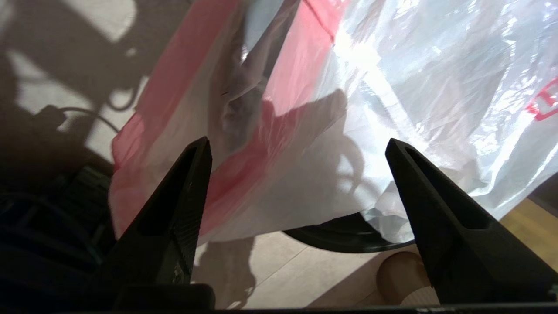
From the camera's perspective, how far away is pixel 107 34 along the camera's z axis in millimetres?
350

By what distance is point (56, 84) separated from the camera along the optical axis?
1.197 feet

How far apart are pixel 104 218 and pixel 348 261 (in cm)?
52.8

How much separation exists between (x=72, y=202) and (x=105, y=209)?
0.043m

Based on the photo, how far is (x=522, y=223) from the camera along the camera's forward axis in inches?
20.55

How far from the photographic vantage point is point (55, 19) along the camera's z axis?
33.2 centimetres

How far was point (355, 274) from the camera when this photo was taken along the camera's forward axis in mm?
707

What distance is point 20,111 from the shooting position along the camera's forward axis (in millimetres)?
371

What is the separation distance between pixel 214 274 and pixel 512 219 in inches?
23.86

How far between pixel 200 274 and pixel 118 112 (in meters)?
0.375

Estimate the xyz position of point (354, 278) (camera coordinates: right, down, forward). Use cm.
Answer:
(18.8, 30.9, 71.5)

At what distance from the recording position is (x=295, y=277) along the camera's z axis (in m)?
0.661

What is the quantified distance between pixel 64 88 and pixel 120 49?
0.093m

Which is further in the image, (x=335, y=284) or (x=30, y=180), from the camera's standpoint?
(x=335, y=284)

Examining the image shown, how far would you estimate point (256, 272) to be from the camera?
626mm

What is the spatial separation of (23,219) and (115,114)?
169mm

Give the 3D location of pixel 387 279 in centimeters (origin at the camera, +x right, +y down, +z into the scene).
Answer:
(25.9, 29.7, 68.1)

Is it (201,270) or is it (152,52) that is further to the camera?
(201,270)

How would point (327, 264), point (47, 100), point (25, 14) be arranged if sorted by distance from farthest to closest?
point (327, 264) > point (47, 100) > point (25, 14)

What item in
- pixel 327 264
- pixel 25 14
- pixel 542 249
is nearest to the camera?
pixel 25 14

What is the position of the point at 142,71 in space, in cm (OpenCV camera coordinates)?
(-18.8, -11.7, 38.0)

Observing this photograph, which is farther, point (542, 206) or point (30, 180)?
point (542, 206)

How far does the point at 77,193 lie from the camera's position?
346 mm
